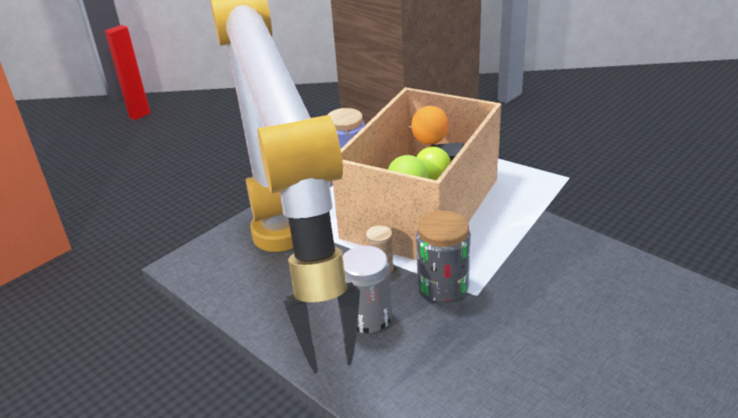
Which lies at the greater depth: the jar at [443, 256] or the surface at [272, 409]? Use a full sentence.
Given the jar at [443, 256] and the surface at [272, 409], the farther one from the lens is the surface at [272, 409].

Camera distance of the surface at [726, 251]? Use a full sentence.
The surface at [726, 251] lies at roughly 247.8 centimetres from the camera.

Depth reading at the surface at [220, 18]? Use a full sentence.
The z-distance from the camera to the surface at [220, 18] is 110.0 centimetres.

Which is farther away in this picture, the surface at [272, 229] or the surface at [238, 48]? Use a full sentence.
As for the surface at [272, 229] and the surface at [238, 48], the farther away is the surface at [272, 229].

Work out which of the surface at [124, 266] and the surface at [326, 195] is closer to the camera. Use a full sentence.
Of the surface at [124, 266] and the surface at [326, 195], the shallower in depth is the surface at [326, 195].

